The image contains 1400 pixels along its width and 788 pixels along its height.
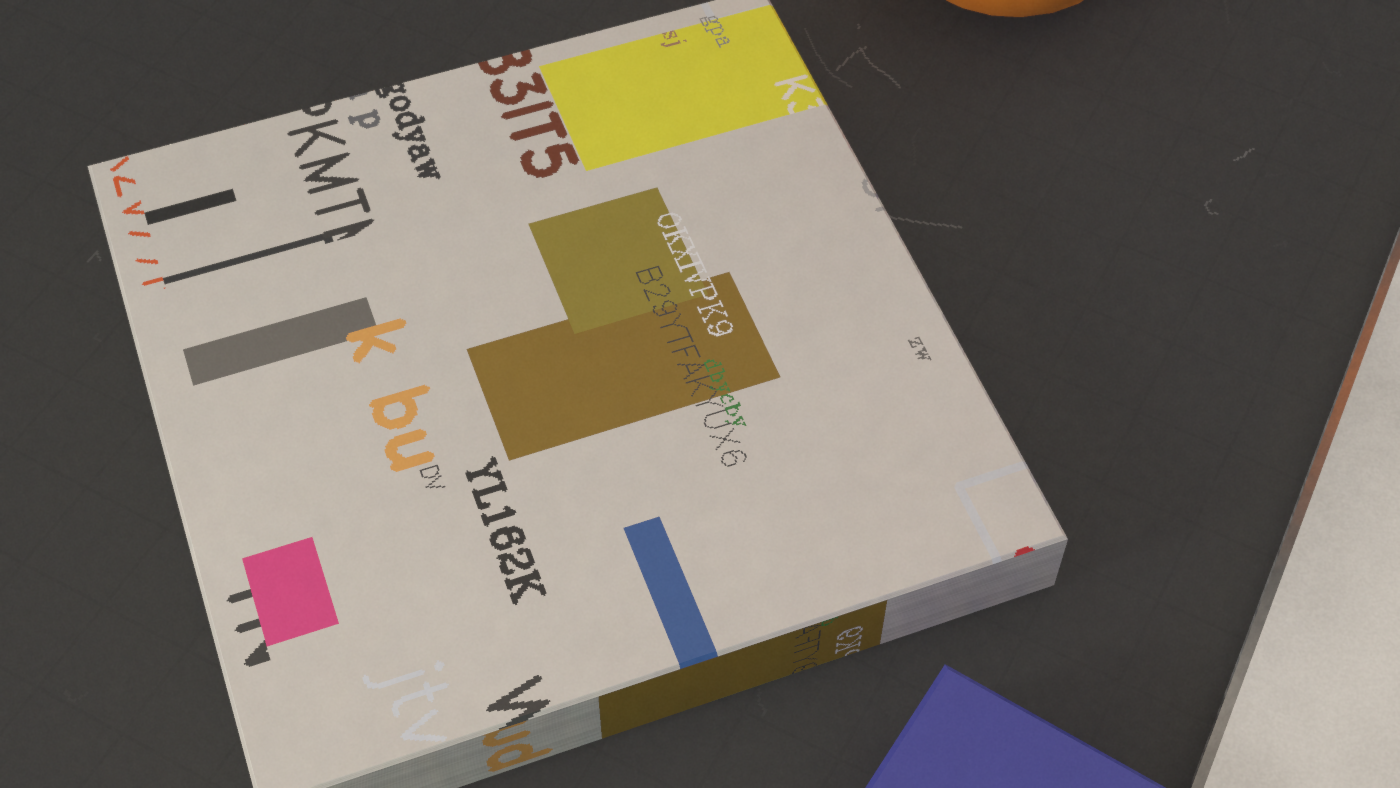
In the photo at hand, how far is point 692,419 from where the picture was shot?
0.416 m

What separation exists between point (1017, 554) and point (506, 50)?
7.59 inches

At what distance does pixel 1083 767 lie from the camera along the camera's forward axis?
368mm

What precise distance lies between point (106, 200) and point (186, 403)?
0.199 feet

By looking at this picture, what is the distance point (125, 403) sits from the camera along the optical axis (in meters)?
0.442

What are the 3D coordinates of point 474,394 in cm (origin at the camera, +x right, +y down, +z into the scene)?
(-4.7, 0.0, 41.9)

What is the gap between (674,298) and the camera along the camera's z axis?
43.4cm

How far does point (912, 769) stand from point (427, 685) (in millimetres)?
92

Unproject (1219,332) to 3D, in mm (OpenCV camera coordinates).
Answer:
(117, -14, 454)

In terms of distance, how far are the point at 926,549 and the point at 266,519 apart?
0.131 meters

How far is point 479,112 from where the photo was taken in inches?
18.28

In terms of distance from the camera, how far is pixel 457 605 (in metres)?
0.391

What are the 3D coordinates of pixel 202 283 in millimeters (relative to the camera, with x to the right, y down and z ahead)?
(-108, -24, 436)

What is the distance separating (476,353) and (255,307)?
5.0cm

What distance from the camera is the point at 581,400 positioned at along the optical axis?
0.419 metres

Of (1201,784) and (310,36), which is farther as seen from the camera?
(310,36)

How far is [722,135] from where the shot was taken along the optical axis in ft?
1.511

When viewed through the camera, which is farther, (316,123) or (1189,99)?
(1189,99)

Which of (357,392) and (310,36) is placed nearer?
(357,392)

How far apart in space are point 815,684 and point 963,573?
1.48 inches

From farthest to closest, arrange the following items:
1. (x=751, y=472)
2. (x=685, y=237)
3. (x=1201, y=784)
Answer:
1. (x=685, y=237)
2. (x=751, y=472)
3. (x=1201, y=784)

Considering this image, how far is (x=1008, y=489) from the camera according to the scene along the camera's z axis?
1.334ft

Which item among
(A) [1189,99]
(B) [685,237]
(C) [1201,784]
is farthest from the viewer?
(A) [1189,99]
